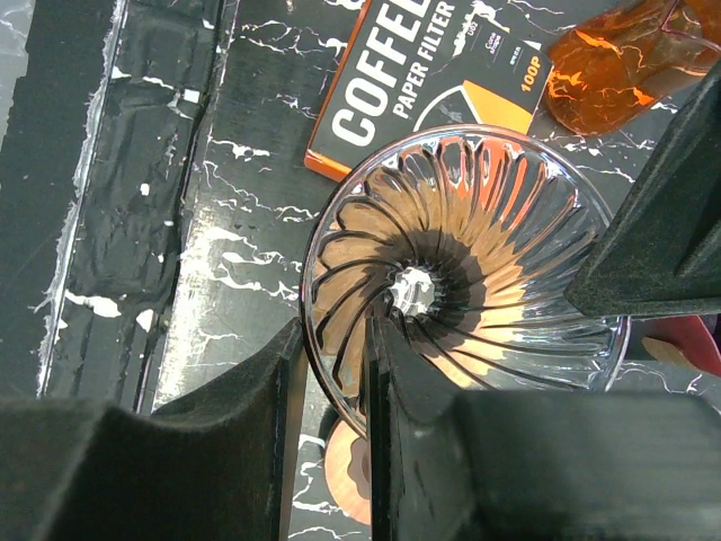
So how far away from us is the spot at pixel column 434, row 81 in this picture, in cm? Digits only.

29.1

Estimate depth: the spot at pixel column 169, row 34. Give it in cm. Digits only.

31.8

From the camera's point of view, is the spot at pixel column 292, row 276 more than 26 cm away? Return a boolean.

True

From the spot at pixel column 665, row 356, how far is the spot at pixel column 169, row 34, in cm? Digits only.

40.9

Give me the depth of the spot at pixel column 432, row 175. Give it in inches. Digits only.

7.1

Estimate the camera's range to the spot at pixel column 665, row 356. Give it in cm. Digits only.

28.8

